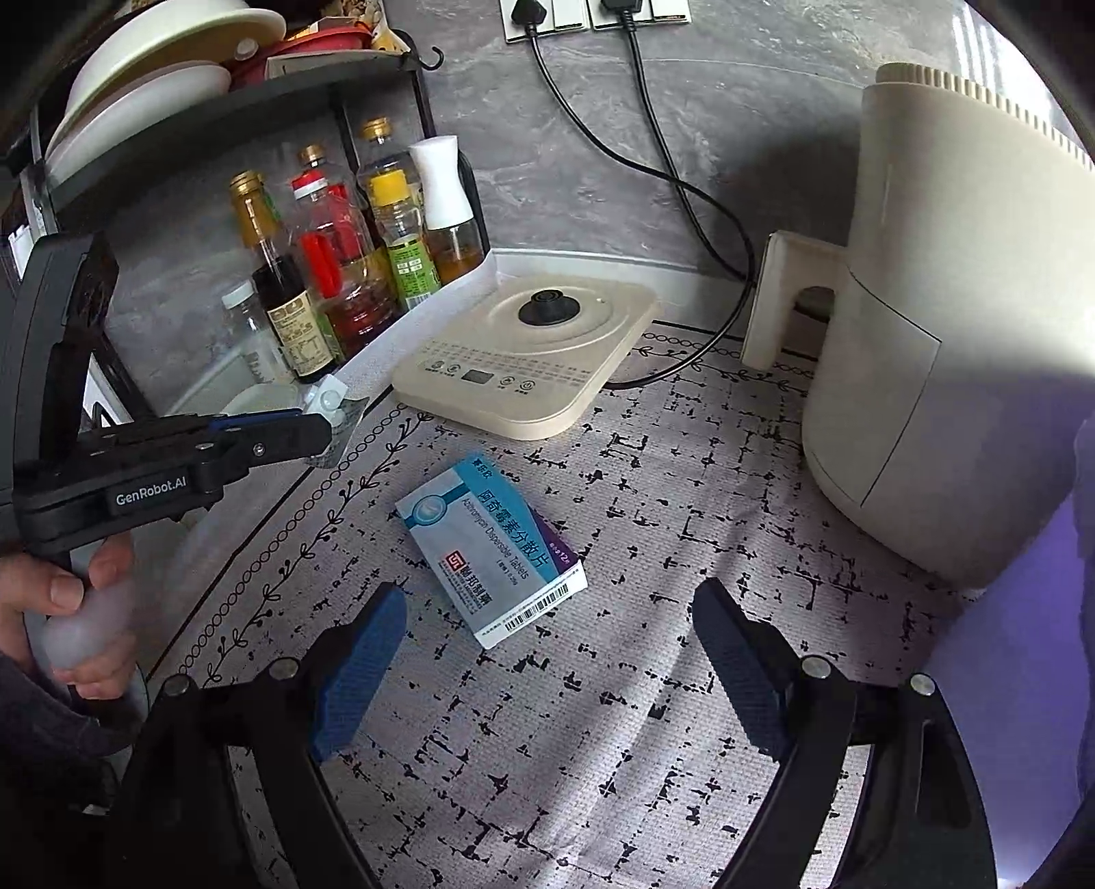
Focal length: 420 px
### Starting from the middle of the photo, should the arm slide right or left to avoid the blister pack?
right

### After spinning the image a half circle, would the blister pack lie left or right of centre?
right

